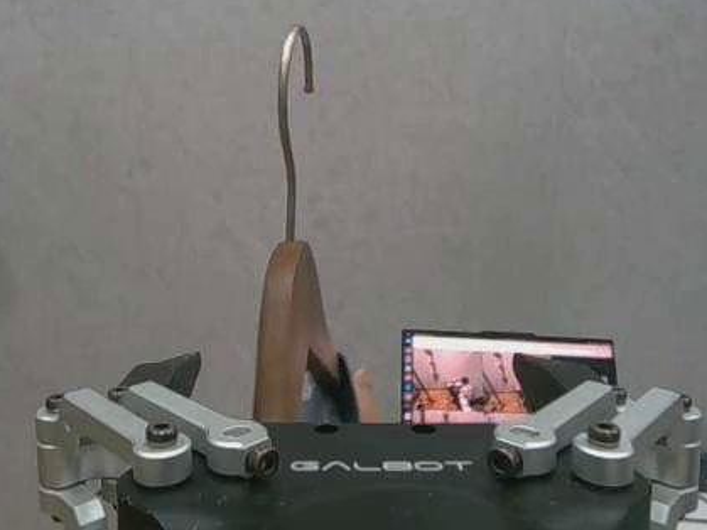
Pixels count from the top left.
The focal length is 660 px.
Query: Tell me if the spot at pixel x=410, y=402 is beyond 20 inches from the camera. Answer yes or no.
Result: Yes
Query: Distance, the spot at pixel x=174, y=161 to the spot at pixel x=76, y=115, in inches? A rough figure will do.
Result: Roughly 8 inches
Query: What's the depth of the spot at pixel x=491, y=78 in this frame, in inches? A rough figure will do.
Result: Roughly 47 inches
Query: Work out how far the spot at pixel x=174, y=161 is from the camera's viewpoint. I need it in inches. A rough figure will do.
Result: Roughly 47 inches
